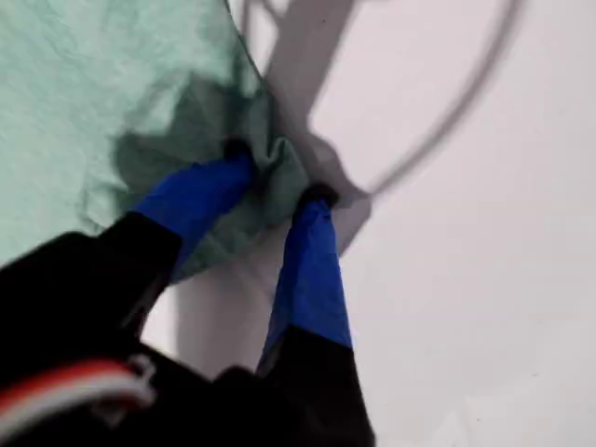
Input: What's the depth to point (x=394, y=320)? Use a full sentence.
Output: From the viewpoint of this photo, point (x=394, y=320) is 18.2 centimeters away.
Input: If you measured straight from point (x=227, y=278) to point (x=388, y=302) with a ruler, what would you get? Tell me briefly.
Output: The Euclidean distance from point (x=227, y=278) to point (x=388, y=302) measures 6.7 centimeters.
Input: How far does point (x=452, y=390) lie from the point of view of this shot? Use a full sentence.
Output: The distance between the camera and point (x=452, y=390) comes out to 19.2 centimeters.
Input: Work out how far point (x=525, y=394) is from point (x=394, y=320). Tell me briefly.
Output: As the crow flies, point (x=525, y=394) to point (x=394, y=320) is 6.1 centimeters.
